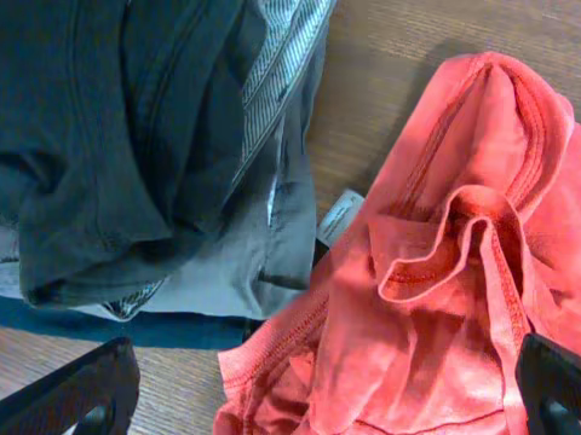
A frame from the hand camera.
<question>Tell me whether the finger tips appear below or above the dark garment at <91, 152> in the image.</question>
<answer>below</answer>
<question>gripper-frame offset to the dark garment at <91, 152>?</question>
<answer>9.5cm left, then 2.7cm up, then 8.0cm forward</answer>
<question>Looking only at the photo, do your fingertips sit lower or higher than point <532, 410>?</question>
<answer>higher</answer>
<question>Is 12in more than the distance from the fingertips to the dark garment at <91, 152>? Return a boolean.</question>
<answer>true</answer>
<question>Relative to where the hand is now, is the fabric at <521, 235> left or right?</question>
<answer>right</answer>
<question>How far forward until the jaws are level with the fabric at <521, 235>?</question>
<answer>about 7.5cm</answer>
